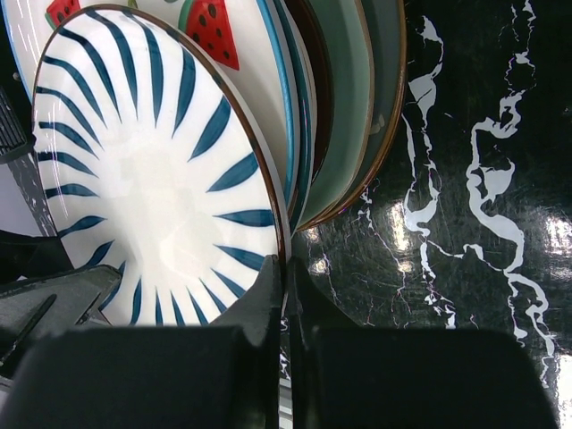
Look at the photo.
How much distance separates the camera from the watermelon-print plate at 210,27 in cm? Leave out the unit.
Answer: 14.4
Which object, the surface at 278,91 or the surface at 125,48, has more distance to the camera?
Answer: surface at 125,48
How much more distant than the surface at 91,365 is the surface at 163,298 in cm? Leave out the unit.
Answer: 18.6
How far does the watermelon-print plate at 210,27 sit from the surface at 61,99 in cm? Leave out the unit.
Answer: 12.2
What is the distance between the camera and the surface at 61,99 in cm? Leave out the unit.
Answer: 20.7
Not the pixel distance, the real one: how far is the surface at 163,298 from the surface at 125,48 in cm? Leave out the unit.
Answer: 14.1
